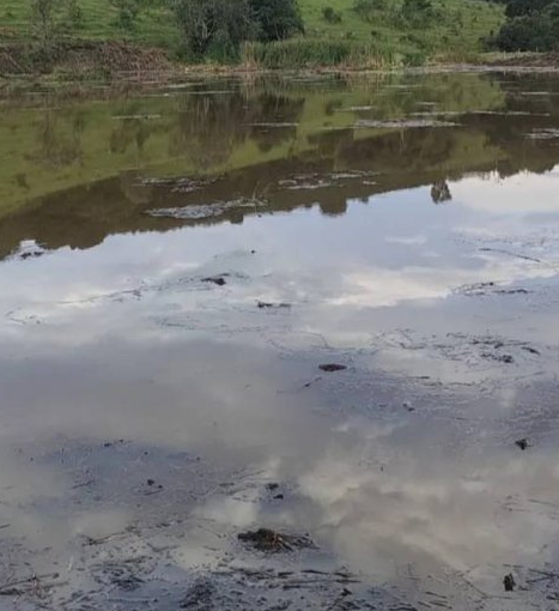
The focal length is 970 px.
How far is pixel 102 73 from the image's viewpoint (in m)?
46.1

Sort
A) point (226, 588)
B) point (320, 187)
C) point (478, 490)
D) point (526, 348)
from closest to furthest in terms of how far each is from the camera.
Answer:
point (226, 588)
point (478, 490)
point (526, 348)
point (320, 187)

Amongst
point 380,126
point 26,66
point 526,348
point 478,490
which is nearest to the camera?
point 478,490

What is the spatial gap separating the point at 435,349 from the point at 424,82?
36.9m

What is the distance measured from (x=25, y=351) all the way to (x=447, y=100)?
2585cm

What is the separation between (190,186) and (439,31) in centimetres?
5585

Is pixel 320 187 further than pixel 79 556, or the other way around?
pixel 320 187

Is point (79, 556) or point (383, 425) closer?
point (79, 556)

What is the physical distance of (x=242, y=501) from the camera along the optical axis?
5.59 metres

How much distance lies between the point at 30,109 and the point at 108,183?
15.4m

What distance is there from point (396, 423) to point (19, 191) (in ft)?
35.6

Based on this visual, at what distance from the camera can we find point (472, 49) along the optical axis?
65377mm

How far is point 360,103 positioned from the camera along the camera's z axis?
102ft

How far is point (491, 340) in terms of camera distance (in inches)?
319

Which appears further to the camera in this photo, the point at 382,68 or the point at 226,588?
the point at 382,68

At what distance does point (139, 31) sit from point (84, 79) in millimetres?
10433

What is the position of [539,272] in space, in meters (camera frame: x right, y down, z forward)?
(2.72, -0.35, 10.24)

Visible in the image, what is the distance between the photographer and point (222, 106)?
3053cm

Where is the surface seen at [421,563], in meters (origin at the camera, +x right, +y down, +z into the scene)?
(0.70, 1.27, 4.94)

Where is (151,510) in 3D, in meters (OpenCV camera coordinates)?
(-0.72, 1.14, 5.50)

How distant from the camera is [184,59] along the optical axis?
5252 centimetres

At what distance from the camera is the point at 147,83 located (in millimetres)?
43049

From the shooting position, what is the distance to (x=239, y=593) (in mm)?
4727
